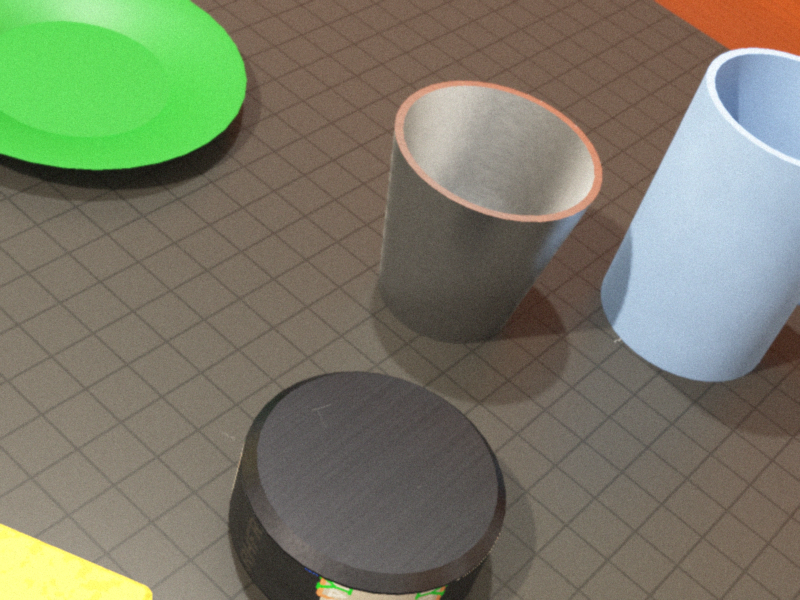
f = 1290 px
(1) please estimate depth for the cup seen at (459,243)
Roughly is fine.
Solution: The depth is 45 centimeters.
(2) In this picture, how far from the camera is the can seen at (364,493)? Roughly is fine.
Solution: Depth: 39 centimeters.
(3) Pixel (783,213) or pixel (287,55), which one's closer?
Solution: Pixel (783,213) is nearer the lens.
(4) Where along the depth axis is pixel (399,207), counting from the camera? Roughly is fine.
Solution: It's roughly 46 centimeters from the lens.
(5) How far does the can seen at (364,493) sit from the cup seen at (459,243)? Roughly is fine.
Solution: 10 centimeters or so.
